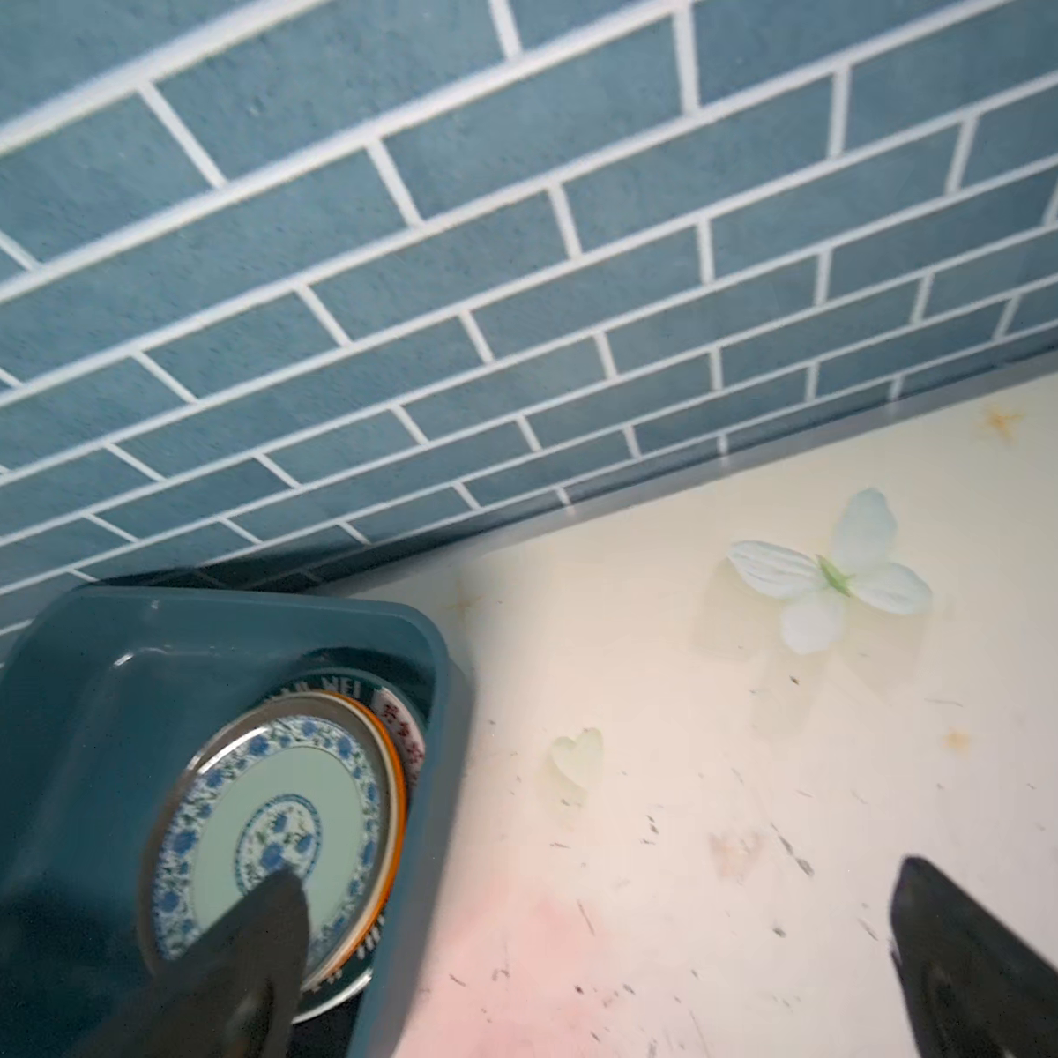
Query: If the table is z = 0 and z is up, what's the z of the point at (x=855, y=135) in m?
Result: Its height is 0.183 m.
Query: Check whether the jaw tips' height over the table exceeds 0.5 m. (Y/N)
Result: N
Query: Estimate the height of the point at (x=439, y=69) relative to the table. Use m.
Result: Its height is 0.265 m.
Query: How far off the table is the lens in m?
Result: It's 0.367 m up.
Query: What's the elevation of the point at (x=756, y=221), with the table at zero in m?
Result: It's 0.160 m up.
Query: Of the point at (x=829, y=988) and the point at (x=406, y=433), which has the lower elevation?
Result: It's the point at (x=829, y=988).
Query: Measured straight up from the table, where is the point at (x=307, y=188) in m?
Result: Its height is 0.246 m.
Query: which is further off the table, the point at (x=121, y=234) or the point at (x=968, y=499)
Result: The point at (x=121, y=234) is higher.
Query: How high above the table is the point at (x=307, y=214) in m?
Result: Its height is 0.237 m.
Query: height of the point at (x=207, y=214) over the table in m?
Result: Its height is 0.251 m.
